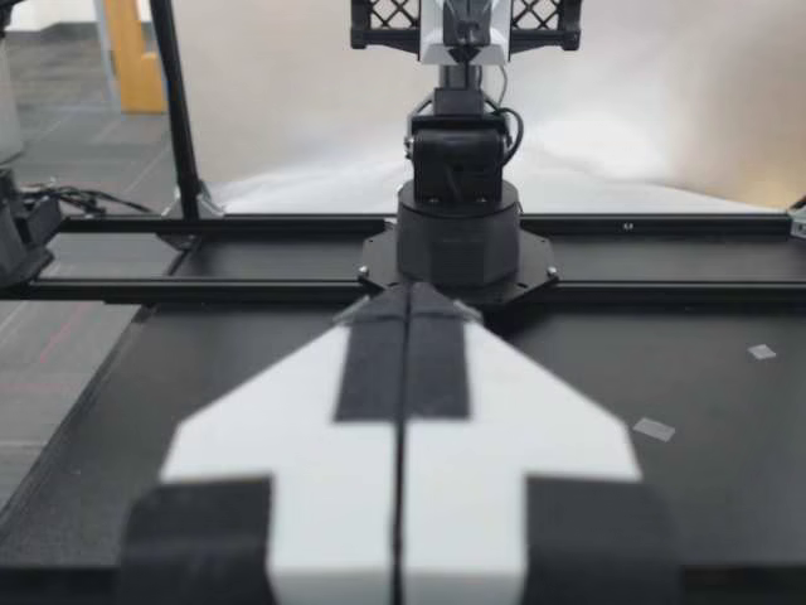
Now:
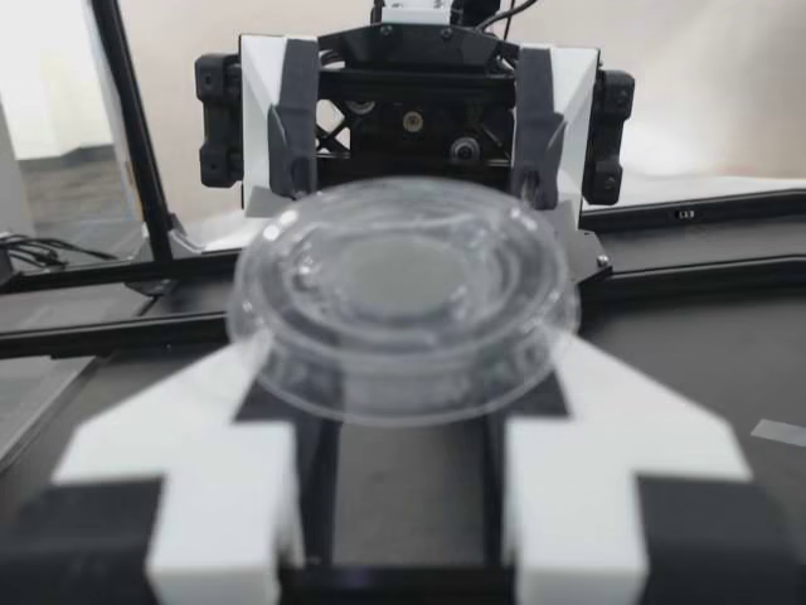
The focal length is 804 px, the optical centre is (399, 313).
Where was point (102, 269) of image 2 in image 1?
[138, 220]
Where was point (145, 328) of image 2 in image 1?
[186, 287]
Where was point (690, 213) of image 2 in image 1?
[630, 226]
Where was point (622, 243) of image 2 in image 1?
[571, 248]
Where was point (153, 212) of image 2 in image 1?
[185, 179]
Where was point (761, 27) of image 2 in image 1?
[710, 68]
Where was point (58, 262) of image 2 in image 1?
[97, 208]
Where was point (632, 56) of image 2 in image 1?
[602, 80]
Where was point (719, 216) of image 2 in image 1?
[653, 231]
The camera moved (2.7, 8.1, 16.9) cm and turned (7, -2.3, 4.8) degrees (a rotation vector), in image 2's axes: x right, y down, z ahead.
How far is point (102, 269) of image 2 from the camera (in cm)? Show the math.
Match in image 1: (138, 220)
Lens distortion: small
Corrected for the turn = (138, 220) rotated by (-7, 2.3, -4.8) degrees = (172, 339)
Parallax in x = 172 - 102 = 70 px
Pixels from centre = 172 - 399 = -227 px
Depth = (focal length * move right - pixels from centre * move ahead) / parallax = (804 * 2.7 - (-227) * 16.9) / 70 = (2170.8 - (-3836.3)) / 70 = 6007.1 / 70 = 85.8 cm
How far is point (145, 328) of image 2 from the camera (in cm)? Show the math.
Match in image 1: (186, 287)
Lens distortion: small
Corrected for the turn = (186, 287) rotated by (-7, 2.3, -4.8) degrees = (222, 402)
Parallax in x = 222 - 145 = 77 px
Pixels from centre = 222 - 399 = -177 px
Depth = (focal length * move right - pixels from centre * move ahead) / parallax = (804 * 2.7 - (-177) * 16.9) / 77 = (2170.8 - (-2991.3)) / 77 = 5162.1 / 77 = 67.0 cm
